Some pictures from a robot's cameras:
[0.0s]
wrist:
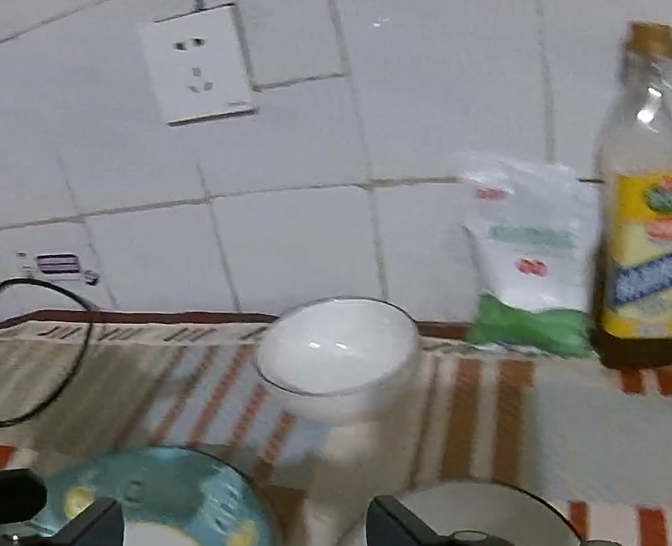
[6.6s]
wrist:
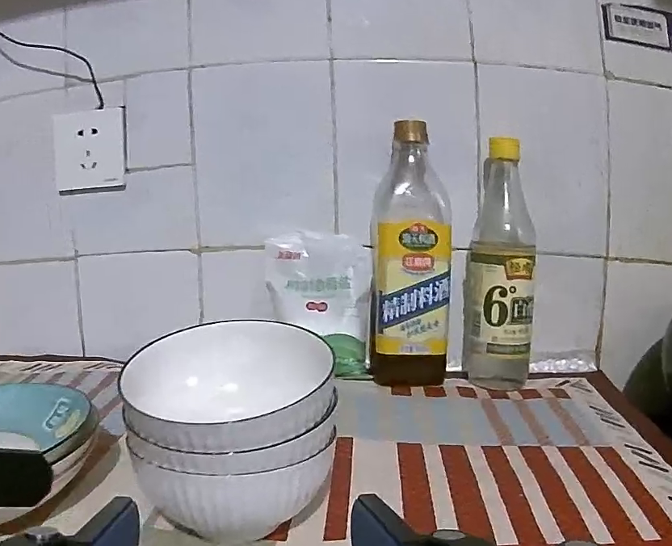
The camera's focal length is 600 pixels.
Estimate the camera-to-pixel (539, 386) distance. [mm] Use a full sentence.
Pixel (539, 386) is at a depth of 590 millimeters.
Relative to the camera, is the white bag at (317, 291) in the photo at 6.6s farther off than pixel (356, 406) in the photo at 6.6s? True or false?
true
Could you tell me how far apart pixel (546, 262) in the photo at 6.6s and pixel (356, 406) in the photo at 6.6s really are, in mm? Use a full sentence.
The Euclidean distance from pixel (546, 262) in the photo at 6.6s to pixel (356, 406) in the photo at 6.6s measures 272 millimeters.
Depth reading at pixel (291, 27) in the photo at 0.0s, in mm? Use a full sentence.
Measured from the camera, pixel (291, 27) in the photo at 0.0s is 443 millimeters away.
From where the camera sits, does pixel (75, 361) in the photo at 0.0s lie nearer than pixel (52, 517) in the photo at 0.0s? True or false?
false
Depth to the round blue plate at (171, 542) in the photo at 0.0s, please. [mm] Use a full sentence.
The depth of the round blue plate at (171, 542) in the photo at 0.0s is 324 millimeters.
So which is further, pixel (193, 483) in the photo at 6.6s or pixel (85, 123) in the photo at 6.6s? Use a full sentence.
Of pixel (193, 483) in the photo at 6.6s and pixel (85, 123) in the photo at 6.6s, the one sitting further away is pixel (85, 123) in the photo at 6.6s.
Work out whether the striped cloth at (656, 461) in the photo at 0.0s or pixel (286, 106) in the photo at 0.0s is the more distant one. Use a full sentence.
Between the striped cloth at (656, 461) in the photo at 0.0s and pixel (286, 106) in the photo at 0.0s, the one lying at greater depth is pixel (286, 106) in the photo at 0.0s.
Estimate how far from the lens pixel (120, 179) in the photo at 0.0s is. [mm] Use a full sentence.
Pixel (120, 179) in the photo at 0.0s is at a depth of 551 millimeters.
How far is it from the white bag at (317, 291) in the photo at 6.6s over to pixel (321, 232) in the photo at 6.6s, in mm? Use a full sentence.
The actual distance between the white bag at (317, 291) in the photo at 6.6s and pixel (321, 232) in the photo at 6.6s is close to 66 millimeters.
